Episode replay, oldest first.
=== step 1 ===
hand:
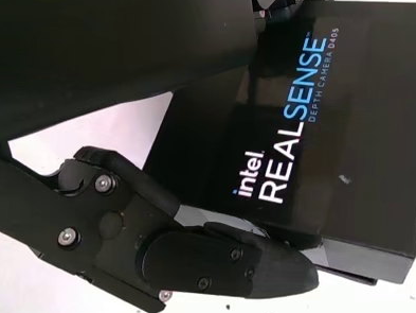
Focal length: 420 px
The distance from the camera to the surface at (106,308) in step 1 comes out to 0.23 meters.
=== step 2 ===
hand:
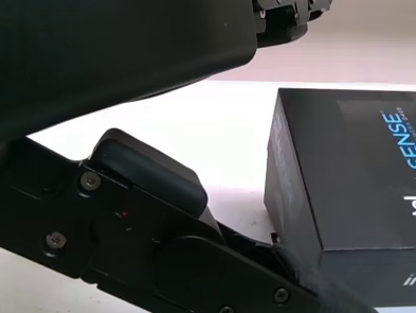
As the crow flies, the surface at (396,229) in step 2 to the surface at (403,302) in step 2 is 0.04 meters.
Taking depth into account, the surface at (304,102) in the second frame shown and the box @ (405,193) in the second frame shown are 0.06 meters apart.
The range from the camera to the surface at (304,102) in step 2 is 0.20 meters.
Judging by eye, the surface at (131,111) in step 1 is 0.25 meters from the camera.
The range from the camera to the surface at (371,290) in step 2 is 0.16 meters.
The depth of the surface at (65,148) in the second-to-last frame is 0.25 meters.
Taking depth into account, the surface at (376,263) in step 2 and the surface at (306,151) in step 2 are 0.05 meters apart.
